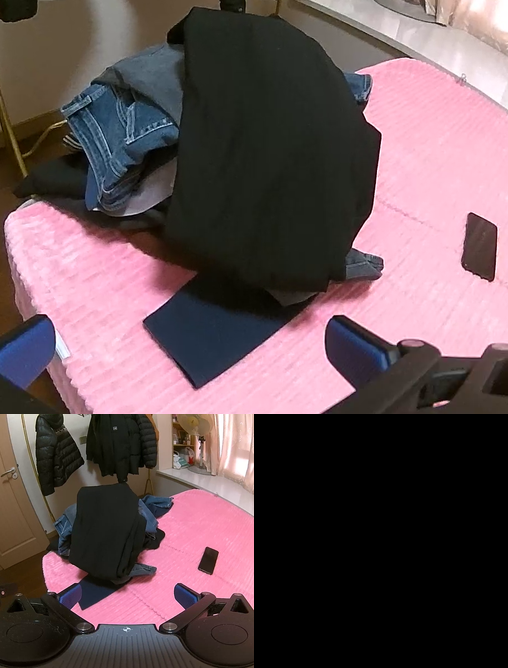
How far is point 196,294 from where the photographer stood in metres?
0.604

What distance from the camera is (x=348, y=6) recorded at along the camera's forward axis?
1759 millimetres

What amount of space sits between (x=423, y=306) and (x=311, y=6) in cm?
152.4

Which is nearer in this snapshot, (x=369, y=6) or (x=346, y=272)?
(x=346, y=272)

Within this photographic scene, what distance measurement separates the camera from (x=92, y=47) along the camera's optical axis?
4.985 ft

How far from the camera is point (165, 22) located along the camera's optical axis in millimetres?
1667

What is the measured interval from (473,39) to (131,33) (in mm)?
1655

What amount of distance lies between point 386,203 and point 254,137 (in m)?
0.386

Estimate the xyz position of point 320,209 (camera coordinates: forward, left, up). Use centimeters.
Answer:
(52.3, -8.3, -0.3)

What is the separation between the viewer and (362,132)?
58.0 cm

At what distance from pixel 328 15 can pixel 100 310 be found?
63.53 inches

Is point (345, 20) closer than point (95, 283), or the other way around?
point (95, 283)

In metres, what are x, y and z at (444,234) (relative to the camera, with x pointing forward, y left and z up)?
(0.772, -0.383, -0.048)

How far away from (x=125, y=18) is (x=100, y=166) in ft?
4.048

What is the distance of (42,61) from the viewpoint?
55.11 inches

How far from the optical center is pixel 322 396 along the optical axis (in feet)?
1.736

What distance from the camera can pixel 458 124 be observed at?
3.595 ft

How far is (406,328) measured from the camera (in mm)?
617

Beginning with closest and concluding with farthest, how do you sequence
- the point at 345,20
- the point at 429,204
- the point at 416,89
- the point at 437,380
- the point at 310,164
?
the point at 437,380 < the point at 310,164 < the point at 429,204 < the point at 416,89 < the point at 345,20

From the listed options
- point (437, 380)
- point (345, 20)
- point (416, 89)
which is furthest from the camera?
point (345, 20)

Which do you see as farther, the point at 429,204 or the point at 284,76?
the point at 429,204

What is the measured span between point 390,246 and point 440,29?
5.170ft

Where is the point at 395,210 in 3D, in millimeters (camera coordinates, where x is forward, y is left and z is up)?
(797, -282, -5)
